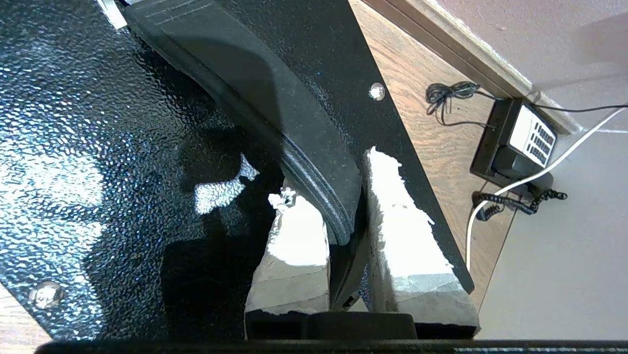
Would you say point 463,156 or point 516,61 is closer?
point 516,61

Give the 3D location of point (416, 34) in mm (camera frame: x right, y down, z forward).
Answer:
(159, -221, 497)

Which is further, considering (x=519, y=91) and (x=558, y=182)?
(x=558, y=182)

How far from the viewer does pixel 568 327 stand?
0.62m

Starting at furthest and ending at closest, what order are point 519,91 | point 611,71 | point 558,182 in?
point 558,182 → point 519,91 → point 611,71

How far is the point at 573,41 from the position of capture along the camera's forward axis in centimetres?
40.5

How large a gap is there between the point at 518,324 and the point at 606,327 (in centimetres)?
15.5

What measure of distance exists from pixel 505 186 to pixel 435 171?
167 millimetres

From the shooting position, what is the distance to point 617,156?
0.64 metres

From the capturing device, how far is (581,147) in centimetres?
68.9

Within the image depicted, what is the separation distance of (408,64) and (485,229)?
16.29 inches

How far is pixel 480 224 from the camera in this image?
698mm

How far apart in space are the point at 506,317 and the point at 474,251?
0.18m

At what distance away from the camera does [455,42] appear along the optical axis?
19.02 inches

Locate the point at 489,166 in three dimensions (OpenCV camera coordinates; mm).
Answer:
(347, -20, 631)

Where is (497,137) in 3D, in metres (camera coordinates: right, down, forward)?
(0.365, -0.078, 0.635)

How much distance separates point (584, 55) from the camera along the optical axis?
427mm

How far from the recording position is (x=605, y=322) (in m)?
0.58

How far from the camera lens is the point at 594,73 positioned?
45.7cm

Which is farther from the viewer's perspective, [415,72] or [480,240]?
[480,240]

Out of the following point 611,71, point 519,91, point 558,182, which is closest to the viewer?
point 611,71

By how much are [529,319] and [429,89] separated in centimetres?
54.5

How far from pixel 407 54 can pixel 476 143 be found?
26.3 centimetres
